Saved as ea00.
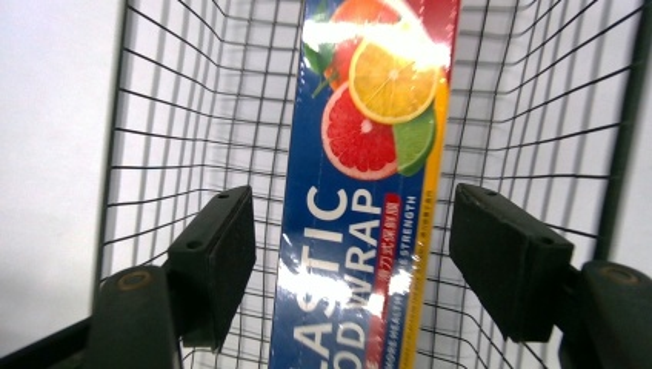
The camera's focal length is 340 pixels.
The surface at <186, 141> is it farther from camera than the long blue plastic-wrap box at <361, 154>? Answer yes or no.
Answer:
yes
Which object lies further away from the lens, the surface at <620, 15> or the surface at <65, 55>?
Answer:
surface at <65, 55>
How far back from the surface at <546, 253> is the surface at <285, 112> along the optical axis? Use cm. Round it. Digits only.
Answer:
11
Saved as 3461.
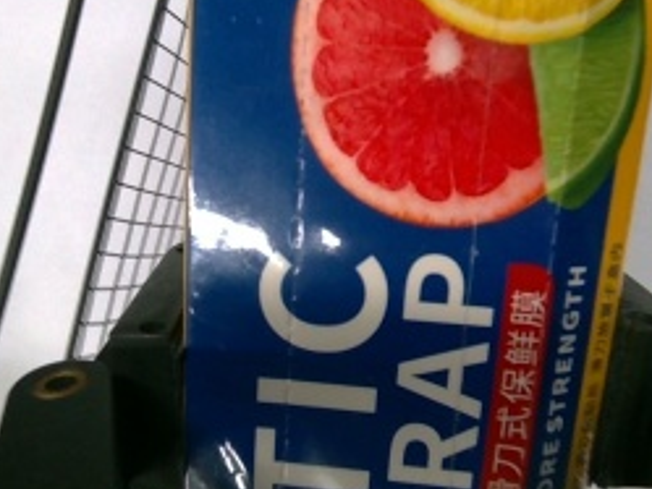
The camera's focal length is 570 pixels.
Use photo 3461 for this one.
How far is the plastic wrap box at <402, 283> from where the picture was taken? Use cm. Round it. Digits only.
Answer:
7
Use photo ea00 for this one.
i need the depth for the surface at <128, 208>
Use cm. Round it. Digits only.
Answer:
20
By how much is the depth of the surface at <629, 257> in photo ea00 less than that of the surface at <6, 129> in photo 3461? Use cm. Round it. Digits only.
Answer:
16
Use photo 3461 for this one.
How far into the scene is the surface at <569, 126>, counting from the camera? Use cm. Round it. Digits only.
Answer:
6
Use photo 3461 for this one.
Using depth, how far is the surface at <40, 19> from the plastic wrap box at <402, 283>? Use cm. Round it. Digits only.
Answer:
32
